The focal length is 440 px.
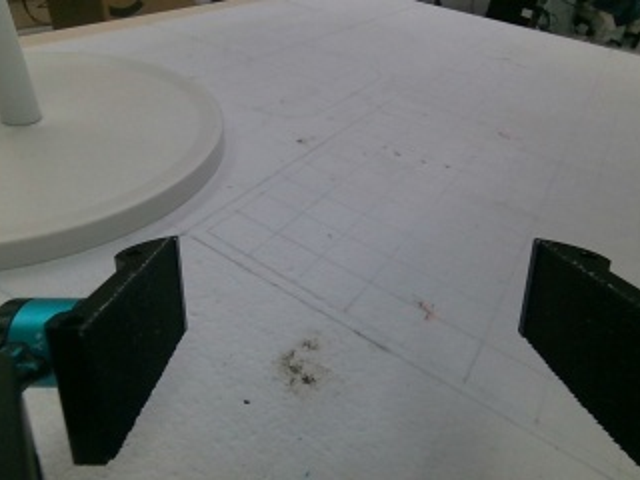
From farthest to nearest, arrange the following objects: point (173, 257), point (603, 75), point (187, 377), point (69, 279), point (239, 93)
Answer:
point (603, 75) > point (239, 93) > point (69, 279) > point (187, 377) > point (173, 257)

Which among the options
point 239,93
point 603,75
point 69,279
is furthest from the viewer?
point 603,75

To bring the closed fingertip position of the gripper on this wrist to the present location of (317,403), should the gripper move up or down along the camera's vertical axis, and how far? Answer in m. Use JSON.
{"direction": "down", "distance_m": 0.043}

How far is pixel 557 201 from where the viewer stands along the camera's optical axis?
0.811 feet

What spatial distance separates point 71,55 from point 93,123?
4.27 inches

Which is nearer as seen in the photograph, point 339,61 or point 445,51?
point 339,61

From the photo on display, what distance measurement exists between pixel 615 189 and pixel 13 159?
0.33 metres

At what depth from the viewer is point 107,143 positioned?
217 millimetres

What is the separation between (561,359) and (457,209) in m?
0.15

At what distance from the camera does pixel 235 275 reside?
172mm

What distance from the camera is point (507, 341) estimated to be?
0.536 ft

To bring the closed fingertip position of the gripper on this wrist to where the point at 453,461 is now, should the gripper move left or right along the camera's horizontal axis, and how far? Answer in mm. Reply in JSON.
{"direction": "right", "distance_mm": 31}

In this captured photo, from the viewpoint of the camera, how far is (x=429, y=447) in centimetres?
12.8

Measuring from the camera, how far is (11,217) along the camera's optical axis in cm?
16.6

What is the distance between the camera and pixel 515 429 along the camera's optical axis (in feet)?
0.45

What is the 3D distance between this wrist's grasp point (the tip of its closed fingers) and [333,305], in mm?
55

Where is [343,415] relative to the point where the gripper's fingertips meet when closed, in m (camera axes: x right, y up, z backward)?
(0.000, -0.046, -0.019)

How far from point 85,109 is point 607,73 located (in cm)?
51.2

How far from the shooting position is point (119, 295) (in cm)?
7.4

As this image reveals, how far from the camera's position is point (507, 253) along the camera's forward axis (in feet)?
0.67

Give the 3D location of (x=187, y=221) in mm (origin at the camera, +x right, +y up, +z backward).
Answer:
(-60, 9, -194)

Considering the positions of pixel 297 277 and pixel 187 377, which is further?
pixel 297 277

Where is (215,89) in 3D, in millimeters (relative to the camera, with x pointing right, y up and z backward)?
(-76, 109, -312)

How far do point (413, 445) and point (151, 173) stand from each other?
0.16 meters

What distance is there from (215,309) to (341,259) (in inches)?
2.30

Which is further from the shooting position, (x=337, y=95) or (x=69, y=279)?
(x=337, y=95)

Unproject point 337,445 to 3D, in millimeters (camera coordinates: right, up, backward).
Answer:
(5, -59, -125)
